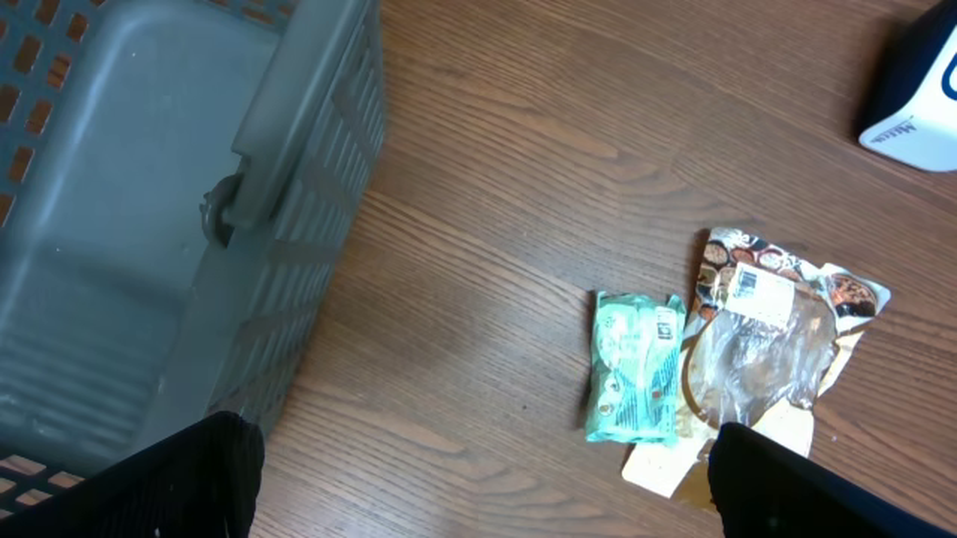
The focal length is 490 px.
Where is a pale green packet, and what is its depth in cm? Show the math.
Position in the image: (636, 331)
Edges: (629, 443), (641, 297)
Apparent span = √((641 − 629)² + (443 − 297)²) = 146 px
Real span ≈ 11.5 cm
Distance from the camera = focal length × real span ÷ apparent span = 490 × 11.5 ÷ 146 = 38.6 cm
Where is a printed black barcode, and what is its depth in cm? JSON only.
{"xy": [749, 278], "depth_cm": 40.5}
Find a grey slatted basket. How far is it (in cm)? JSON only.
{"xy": [171, 94], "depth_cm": 39.2}
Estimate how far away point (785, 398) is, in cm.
39.7
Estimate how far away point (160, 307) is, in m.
0.385
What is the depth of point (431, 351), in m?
0.407
